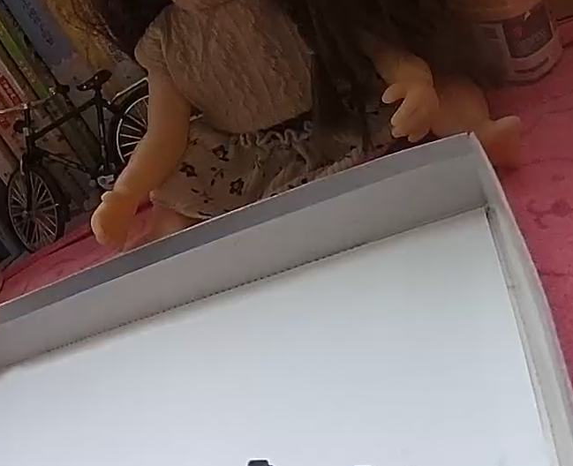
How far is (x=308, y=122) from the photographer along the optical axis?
0.328 metres

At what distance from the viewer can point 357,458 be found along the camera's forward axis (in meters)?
0.190

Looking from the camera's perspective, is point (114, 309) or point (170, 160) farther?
point (170, 160)

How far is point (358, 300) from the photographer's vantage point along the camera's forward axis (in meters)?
0.249

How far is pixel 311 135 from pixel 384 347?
0.141 metres

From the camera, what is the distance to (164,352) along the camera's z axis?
0.279m

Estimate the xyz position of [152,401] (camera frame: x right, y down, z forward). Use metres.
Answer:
(-0.054, 0.067, 0.255)

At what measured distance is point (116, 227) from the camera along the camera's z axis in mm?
318

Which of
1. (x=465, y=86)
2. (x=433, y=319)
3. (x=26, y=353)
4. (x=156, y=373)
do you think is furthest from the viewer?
(x=26, y=353)

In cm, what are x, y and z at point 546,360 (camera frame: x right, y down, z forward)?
(6.5, 3.1, 15.4)

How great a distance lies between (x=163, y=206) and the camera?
0.338 meters

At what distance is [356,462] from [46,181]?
1.070 ft

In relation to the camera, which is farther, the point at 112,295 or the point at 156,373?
the point at 112,295

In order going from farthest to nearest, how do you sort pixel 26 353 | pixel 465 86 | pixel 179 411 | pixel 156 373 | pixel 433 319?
1. pixel 26 353
2. pixel 465 86
3. pixel 156 373
4. pixel 179 411
5. pixel 433 319

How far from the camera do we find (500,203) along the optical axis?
0.208 meters

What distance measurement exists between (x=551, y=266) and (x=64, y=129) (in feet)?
1.123

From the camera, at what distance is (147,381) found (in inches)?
10.52

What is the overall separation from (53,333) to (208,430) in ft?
0.439

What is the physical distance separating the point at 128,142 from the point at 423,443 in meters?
0.315

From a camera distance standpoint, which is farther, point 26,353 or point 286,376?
point 26,353

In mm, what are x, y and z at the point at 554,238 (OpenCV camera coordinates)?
(100, 0, 233)

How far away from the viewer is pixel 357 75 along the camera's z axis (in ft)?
0.997

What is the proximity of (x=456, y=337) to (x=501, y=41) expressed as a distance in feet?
0.604
